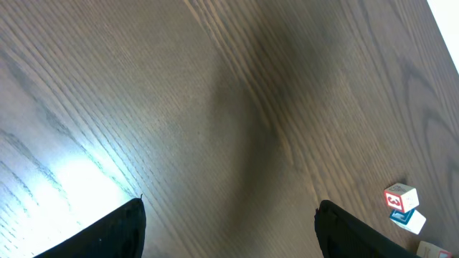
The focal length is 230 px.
To reach the red-faced cube near (400, 193), the hand has to go right.
In the left-right direction, the blue-faced cube near (410, 221) is displaced from the claw by 0.276 m right.
Looking down the gripper's axis, the fingertips are behind the red-faced cube near (400, 193) by 0.203 m.
Only counting the approach direction, the blue-faced cube near (410, 221) is forward of the fingertip plane by 0.186 m.
